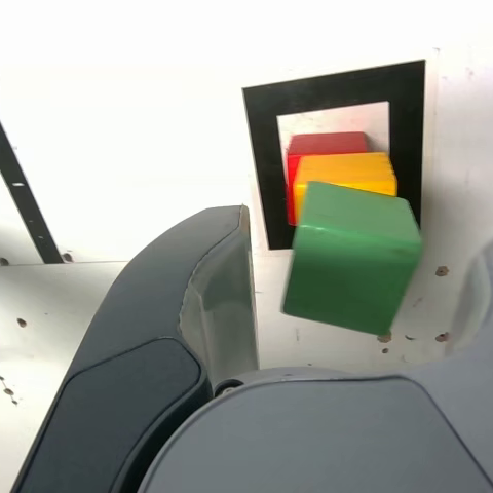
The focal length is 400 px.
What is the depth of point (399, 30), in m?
0.198
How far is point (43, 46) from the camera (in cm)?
24.0
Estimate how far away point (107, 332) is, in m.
0.079
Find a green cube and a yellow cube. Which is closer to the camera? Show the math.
Green cube: pixel (357, 238), depth ≈ 12.1 cm
Yellow cube: pixel (367, 172), depth ≈ 16.4 cm
Comparison: 12.1 < 16.4
Closer to the camera: green cube
